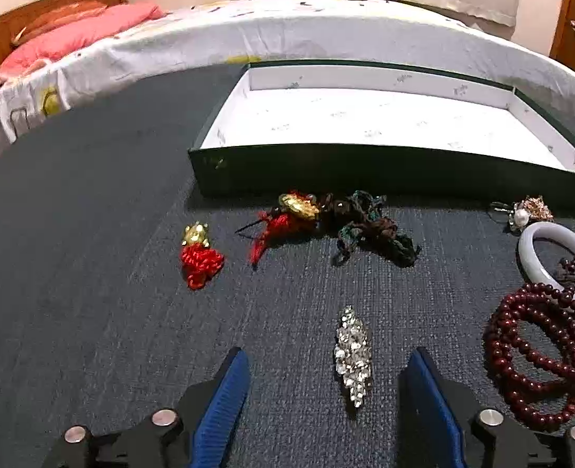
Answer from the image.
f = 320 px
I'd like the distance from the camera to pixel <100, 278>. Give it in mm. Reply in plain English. I'd estimate 160 mm.
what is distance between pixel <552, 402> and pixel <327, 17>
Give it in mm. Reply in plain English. Best guess: 642 mm.
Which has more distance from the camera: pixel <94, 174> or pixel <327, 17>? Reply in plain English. Pixel <327, 17>, by depth.
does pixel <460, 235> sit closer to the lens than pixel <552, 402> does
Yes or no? No.
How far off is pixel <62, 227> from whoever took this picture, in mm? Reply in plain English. I'd estimate 197 mm.
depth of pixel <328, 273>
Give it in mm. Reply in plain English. 153 mm from the camera.
